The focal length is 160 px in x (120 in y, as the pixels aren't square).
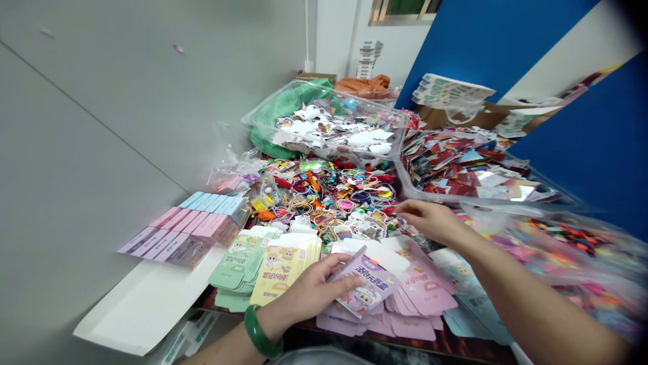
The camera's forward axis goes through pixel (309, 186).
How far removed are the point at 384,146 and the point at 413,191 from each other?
19.7cm

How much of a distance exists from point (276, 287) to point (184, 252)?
201 mm

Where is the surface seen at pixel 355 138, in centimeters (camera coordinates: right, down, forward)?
(14.0, -19.4, 48.1)

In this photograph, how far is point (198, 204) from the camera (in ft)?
1.247

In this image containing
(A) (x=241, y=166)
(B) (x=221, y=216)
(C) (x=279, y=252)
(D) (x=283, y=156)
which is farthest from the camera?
(D) (x=283, y=156)

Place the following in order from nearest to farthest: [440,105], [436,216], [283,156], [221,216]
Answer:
[436,216] < [221,216] < [283,156] < [440,105]

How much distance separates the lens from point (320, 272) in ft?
0.729

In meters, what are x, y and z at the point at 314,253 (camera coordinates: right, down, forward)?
(0.009, 0.174, 0.312)

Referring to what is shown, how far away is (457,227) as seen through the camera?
21.9 centimetres

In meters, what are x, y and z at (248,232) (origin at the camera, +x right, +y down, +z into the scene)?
(-0.137, 0.139, 0.360)

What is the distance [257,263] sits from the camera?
0.986 feet

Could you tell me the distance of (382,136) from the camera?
19.49 inches

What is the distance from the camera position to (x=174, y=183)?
36.9 cm

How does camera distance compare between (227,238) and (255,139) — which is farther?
(255,139)

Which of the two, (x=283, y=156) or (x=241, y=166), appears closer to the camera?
(x=241, y=166)

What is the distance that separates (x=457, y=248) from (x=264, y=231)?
0.335m

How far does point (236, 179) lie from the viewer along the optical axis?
0.476m

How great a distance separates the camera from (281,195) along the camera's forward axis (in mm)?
432

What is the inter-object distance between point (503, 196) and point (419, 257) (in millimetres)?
275

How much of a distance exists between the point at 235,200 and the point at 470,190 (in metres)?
0.564

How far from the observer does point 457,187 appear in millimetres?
385

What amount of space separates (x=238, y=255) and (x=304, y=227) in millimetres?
154
